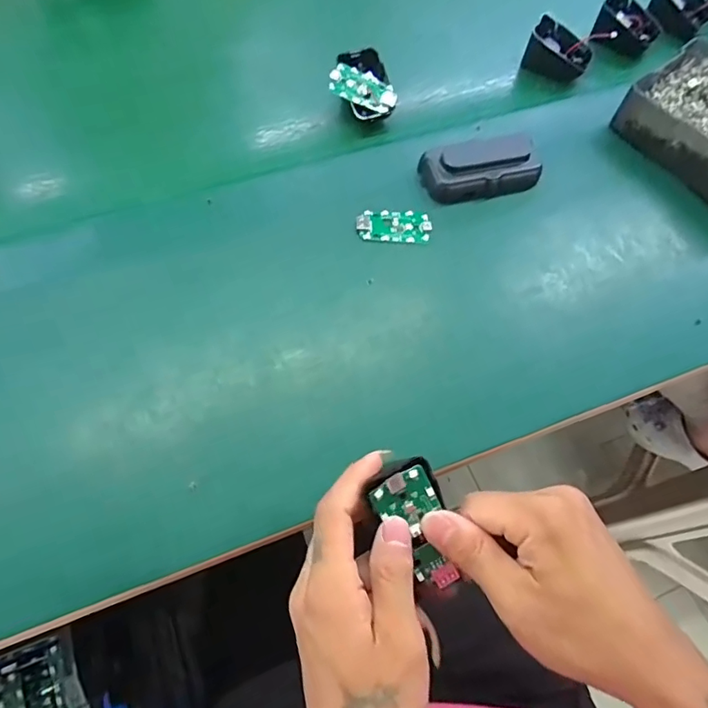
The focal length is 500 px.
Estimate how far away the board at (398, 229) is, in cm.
43.3
